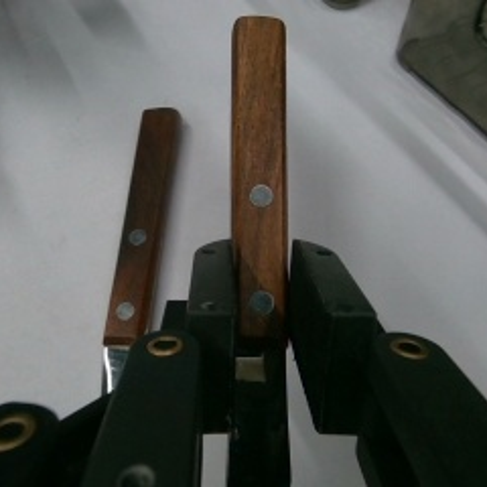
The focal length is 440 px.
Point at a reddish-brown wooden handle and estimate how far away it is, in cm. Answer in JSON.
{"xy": [260, 236], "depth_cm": 9.1}
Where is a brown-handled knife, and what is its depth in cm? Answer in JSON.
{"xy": [136, 264], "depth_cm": 14.5}
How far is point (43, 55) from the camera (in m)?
0.218
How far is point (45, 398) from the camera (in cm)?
13.7
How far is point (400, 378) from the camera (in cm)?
6.1
